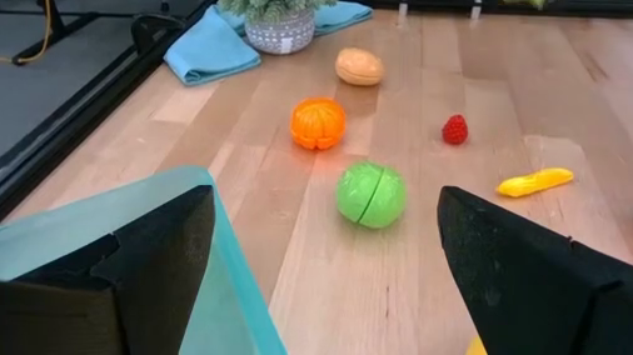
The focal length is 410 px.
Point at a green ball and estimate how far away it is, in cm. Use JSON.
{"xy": [372, 193], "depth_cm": 28.5}
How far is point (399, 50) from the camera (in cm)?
53.2
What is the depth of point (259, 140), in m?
0.398
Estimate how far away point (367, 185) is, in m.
0.288
